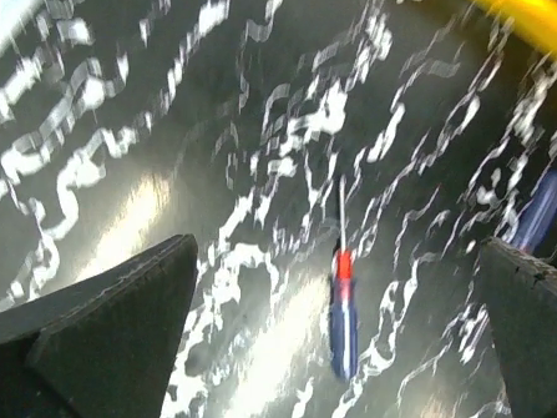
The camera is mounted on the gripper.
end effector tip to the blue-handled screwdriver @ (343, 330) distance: 0.27 metres
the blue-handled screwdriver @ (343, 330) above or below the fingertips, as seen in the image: below
